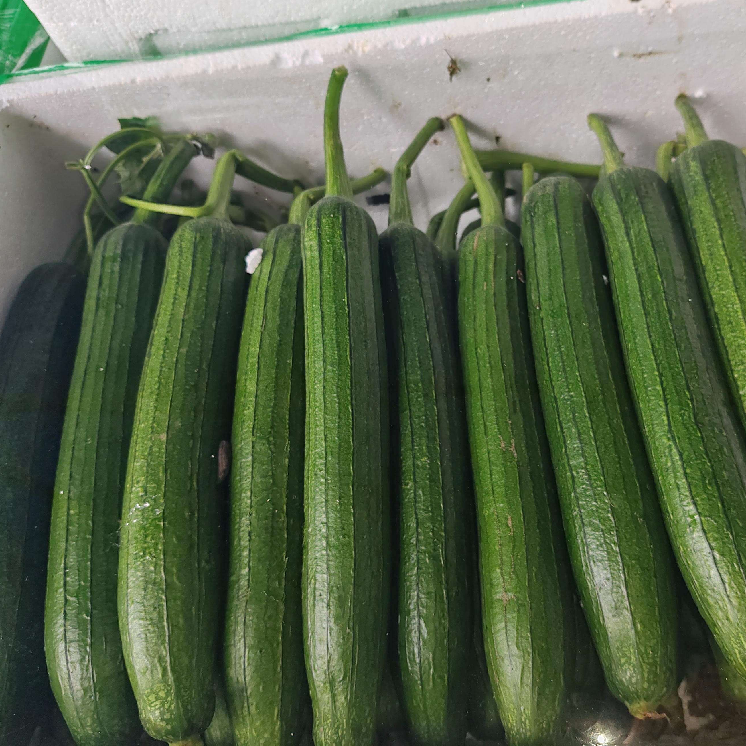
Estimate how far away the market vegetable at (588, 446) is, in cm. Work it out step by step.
Edge pixels: (535, 184), (655, 714)
Real size ≈ 30.3 cm
Size in pixels = √((655 - 535)² + (714 - 184)²) = 543 px
Focal length ≈ 810 px
Distance from the camera = focal length · real size / size in pixels = 810 · 30.3 / 543 = 45.2 cm
